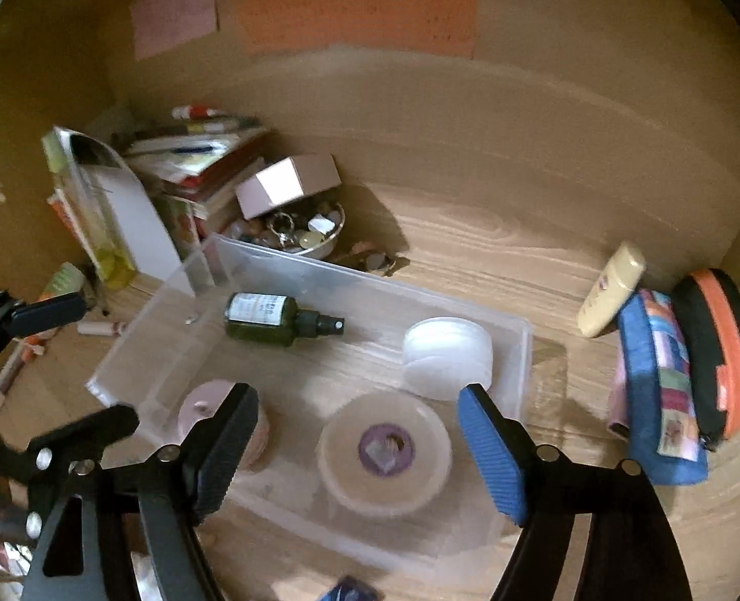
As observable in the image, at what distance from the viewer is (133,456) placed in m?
0.18

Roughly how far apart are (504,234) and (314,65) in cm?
23.6

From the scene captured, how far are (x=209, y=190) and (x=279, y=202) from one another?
0.06m

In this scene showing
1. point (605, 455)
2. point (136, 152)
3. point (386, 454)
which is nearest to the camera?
point (386, 454)

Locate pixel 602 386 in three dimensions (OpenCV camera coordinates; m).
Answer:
(0.219, 0.078, 0.232)

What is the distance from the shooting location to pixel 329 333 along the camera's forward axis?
9.68 inches

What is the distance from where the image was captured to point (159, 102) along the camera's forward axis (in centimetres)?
27.5

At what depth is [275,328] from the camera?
0.751 feet

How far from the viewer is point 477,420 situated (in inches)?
3.74

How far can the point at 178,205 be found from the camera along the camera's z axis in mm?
244

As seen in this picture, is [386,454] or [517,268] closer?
[386,454]

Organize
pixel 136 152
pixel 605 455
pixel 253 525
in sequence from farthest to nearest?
pixel 136 152
pixel 605 455
pixel 253 525

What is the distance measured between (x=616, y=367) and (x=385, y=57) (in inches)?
13.78

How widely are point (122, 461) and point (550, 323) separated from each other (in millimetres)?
414

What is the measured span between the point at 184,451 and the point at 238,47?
33.1 cm

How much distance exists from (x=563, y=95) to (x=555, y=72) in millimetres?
20

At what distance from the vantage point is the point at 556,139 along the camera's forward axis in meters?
0.20

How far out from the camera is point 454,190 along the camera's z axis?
0.893ft

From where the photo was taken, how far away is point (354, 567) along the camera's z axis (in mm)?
151

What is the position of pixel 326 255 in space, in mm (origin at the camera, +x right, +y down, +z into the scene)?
(-40, -41, 287)

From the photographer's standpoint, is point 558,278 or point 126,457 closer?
point 126,457

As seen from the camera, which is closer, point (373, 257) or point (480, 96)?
point (480, 96)

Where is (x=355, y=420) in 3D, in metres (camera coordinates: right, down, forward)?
(-0.007, 0.061, 0.155)
